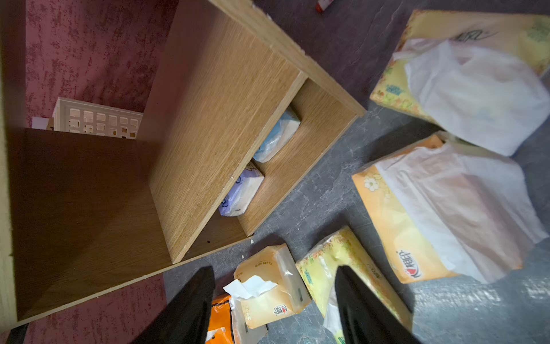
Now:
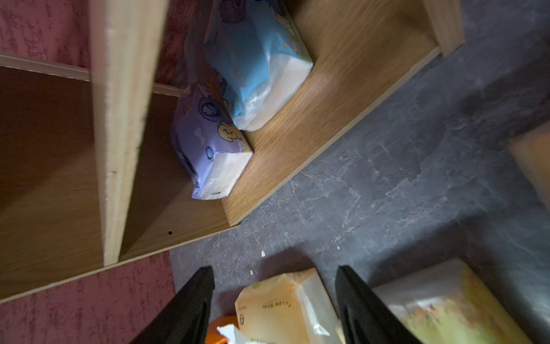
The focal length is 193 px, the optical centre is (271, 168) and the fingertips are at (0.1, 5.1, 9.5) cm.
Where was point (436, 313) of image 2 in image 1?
[331, 242]
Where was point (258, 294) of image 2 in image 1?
[251, 261]
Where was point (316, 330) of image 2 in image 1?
[285, 273]
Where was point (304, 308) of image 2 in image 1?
[279, 264]
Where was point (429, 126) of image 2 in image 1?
[335, 166]
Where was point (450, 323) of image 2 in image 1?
[335, 244]
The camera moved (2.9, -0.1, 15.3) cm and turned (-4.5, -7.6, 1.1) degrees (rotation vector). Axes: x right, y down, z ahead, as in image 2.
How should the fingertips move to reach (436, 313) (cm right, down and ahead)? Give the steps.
In image 1: (331, 242)
Lens distortion: small
Corrected for the turn = (331, 242) rotated by (4.5, 7.6, -1.1) degrees = (360, 227)
Shift in y = 227 - 313 = -86 px
Pixels from centre = 227 - 168 = 59 px
Depth = (focal length * move down - pixels from centre * move ahead) / shift = (193 * (-0.1) - 59 * 15.3) / (-86) = (-19.3 - 902.7) / (-86) = -922 / (-86) = 10.7 cm
Right of the camera ~ 9.2 cm
Down from the camera ~ 7.5 cm
Offset = (right, down, depth) - fingertips = (9.2, 7.5, 10.7) - (0.1, 5.1, 9.5) = (9.1, 2.4, 1.2) cm
Between the fingers? no
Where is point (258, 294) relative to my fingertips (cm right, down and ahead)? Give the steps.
In image 1: (251, 261)
Lens distortion: small
Corrected for the turn = (251, 261) rotated by (4.5, 7.6, -1.1) degrees = (279, 243)
Shift in y = 243 - 294 = -51 px
Pixels from centre = 243 - 168 = 75 px
Depth = (focal length * move down - pixels from centre * move ahead) / shift = (193 * (-0.1) - 75 * 15.3) / (-51) = (-19.3 - 1147.5) / (-51) = -1166.8 / (-51) = 22.9 cm
Right of the camera ~ -1.6 cm
Down from the camera ~ 13.9 cm
Offset = (right, down, depth) - fingertips = (-1.6, 13.9, 22.9) - (0.1, 5.1, 9.5) = (-1.7, 8.8, 13.4) cm
Between the fingers? no
